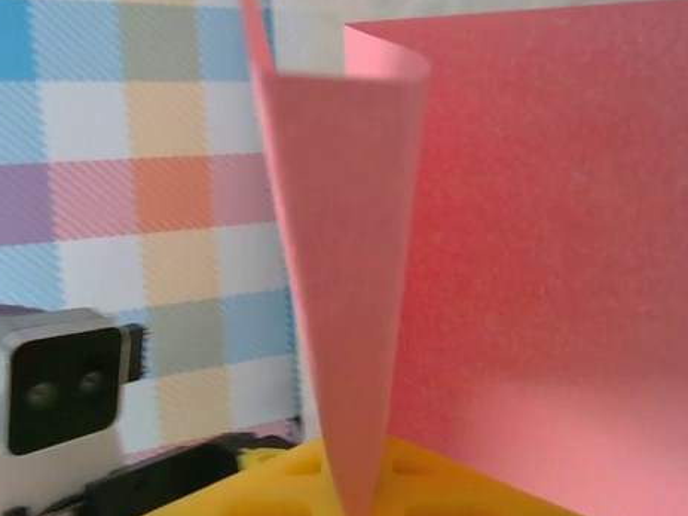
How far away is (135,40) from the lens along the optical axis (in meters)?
0.646

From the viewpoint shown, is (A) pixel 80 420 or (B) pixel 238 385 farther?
(B) pixel 238 385

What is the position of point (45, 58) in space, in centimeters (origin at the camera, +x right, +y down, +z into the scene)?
(-31.7, -21.2, 61.4)

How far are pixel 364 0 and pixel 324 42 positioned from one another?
0.088 metres

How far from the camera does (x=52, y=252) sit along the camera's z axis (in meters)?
0.637

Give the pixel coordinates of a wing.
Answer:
(624, 259)

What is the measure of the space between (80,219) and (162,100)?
0.532 feet

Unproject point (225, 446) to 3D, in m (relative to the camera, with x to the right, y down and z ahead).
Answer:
(-0.049, 0.078, 0.243)

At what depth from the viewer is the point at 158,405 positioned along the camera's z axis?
0.700 m

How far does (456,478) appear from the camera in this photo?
7.5 centimetres

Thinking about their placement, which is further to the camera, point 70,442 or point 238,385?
point 238,385

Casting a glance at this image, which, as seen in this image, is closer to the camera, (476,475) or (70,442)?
(476,475)

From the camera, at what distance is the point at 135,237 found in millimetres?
669

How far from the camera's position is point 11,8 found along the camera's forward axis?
0.597 metres

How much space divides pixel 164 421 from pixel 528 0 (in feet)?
2.022

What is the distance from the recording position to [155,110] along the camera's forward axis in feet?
2.174

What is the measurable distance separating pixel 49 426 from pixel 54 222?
0.498 metres

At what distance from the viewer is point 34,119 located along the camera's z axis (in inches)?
24.26
